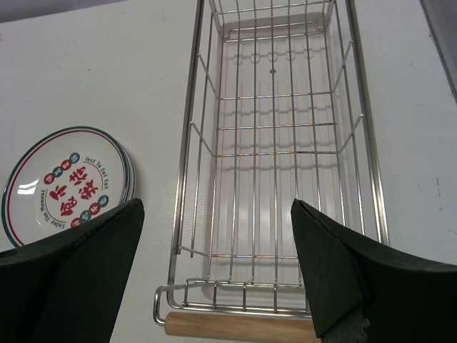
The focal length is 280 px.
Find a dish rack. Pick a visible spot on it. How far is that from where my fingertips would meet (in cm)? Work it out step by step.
Where the fingertips would meet: at (216, 206), depth ~ 14.9 cm
Dish rack: at (278, 128), depth ~ 40.6 cm
Forward = object depth - fingertip depth = 40.6 - 14.9 = 25.7 cm
Right of the fingertips ~ 7.9 cm
Down from the fingertips ~ -8.4 cm
Total distance = sqrt(forward**2 + right**2 + down**2) = sqrt(25.7**2 + 7.9**2 + (-8.4)**2) = 28.2 cm
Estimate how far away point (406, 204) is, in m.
0.351
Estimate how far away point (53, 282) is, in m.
0.074
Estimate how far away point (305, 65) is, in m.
0.437
